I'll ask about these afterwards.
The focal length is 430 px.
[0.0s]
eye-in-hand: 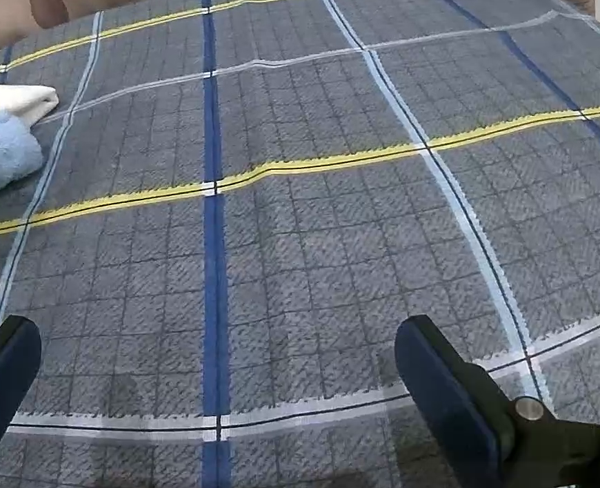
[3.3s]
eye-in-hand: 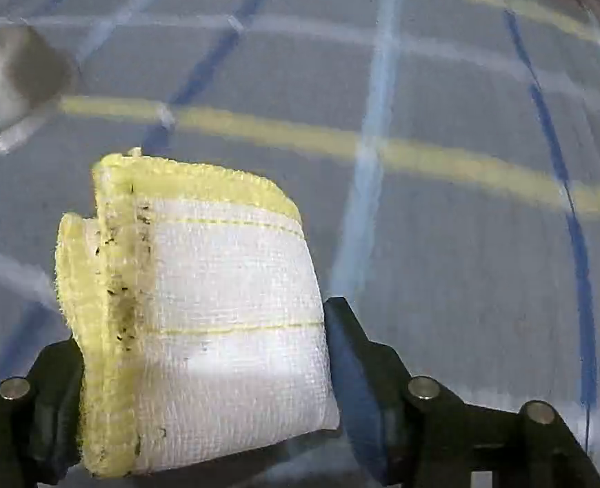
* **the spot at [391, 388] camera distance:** 84 mm
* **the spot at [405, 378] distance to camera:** 87 mm
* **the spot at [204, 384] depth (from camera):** 85 mm
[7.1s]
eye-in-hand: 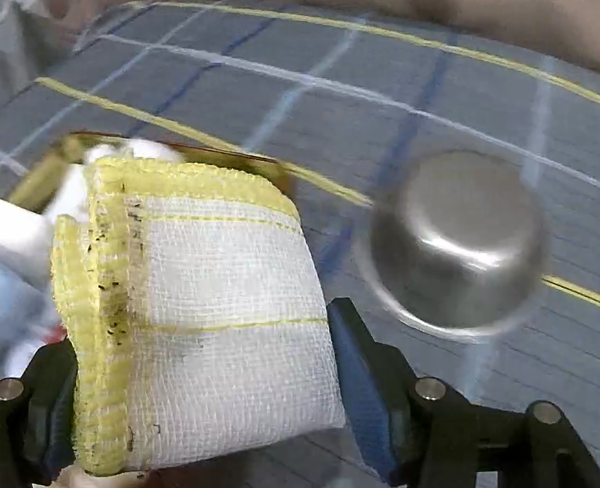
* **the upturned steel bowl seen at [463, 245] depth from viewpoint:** 207 mm
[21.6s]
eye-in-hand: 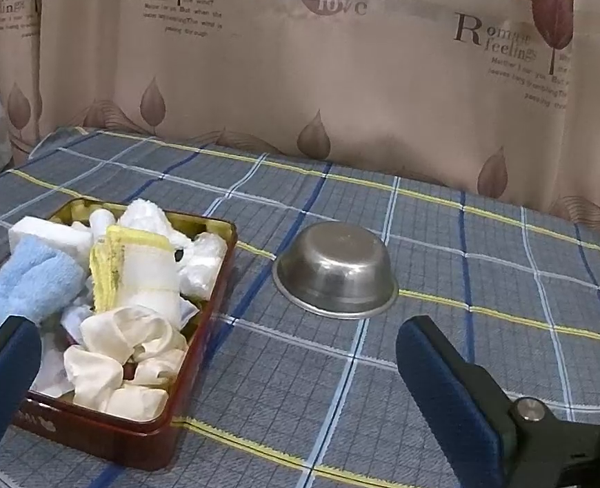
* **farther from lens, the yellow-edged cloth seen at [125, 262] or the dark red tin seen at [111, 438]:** the yellow-edged cloth
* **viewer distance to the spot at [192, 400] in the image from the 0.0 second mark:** 128 mm
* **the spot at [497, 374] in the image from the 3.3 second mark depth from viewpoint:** 130 mm
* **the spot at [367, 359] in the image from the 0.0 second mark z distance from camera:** 133 mm
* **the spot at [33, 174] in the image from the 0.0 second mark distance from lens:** 215 mm
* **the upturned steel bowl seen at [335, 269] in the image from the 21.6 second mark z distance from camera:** 377 mm
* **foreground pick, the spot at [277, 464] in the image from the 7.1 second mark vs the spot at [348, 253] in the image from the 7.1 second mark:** the spot at [277, 464] in the image from the 7.1 second mark
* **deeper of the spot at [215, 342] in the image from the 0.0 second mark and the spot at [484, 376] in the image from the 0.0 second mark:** the spot at [215, 342] in the image from the 0.0 second mark
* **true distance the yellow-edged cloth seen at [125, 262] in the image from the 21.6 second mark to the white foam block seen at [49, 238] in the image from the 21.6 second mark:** 74 mm
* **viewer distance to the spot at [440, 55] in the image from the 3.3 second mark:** 242 mm
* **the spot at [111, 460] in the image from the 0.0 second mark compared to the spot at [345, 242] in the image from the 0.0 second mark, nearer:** the spot at [111, 460] in the image from the 0.0 second mark
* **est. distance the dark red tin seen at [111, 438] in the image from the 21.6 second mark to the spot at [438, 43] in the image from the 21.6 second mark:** 578 mm
